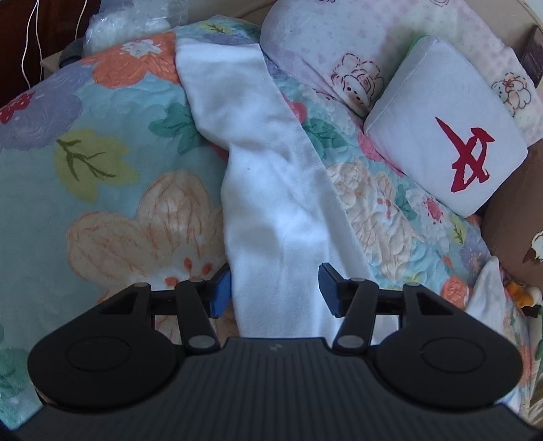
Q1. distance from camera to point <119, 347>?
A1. 5.2cm

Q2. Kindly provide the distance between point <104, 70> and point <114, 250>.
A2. 18.0cm

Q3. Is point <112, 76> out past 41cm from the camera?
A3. nope

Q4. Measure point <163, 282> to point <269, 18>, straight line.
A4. 39.8cm

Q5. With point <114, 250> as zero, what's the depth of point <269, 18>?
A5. 19.8cm

